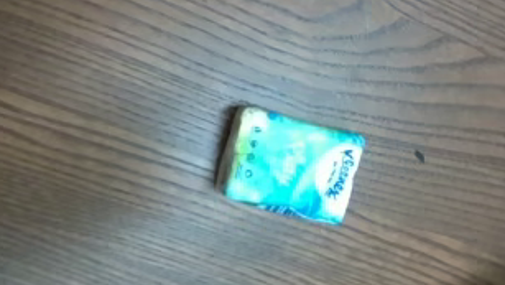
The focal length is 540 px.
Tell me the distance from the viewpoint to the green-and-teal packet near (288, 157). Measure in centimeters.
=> 29.8 cm.
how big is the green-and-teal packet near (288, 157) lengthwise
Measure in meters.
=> 0.076 m.
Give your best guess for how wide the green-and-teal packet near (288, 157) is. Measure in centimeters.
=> 5.0 cm.
